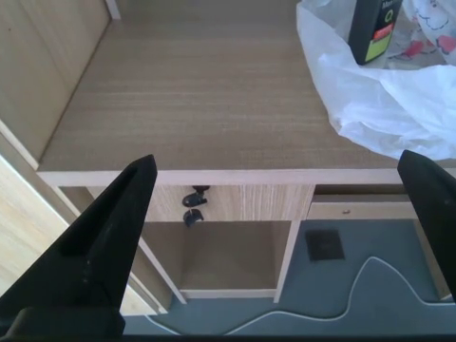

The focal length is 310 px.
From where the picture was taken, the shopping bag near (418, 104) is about 27.3 centimetres away.
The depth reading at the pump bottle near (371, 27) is 39.1 centimetres.
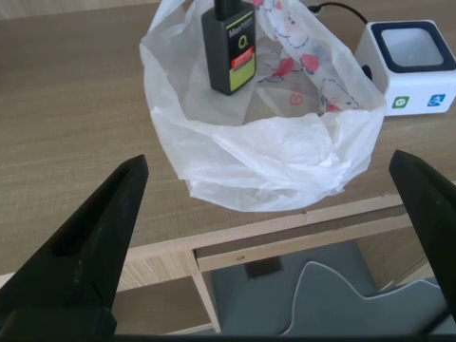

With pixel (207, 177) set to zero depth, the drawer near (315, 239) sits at 13.9 centimetres.
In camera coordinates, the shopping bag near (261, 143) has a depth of 22.8 centimetres.
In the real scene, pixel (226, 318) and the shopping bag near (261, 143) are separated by 77.4 centimetres, point to point.
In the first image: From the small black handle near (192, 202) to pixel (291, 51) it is 26.9 centimetres.
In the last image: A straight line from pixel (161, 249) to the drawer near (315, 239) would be 21.0 centimetres long.
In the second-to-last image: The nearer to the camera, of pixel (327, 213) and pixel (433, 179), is pixel (433, 179).
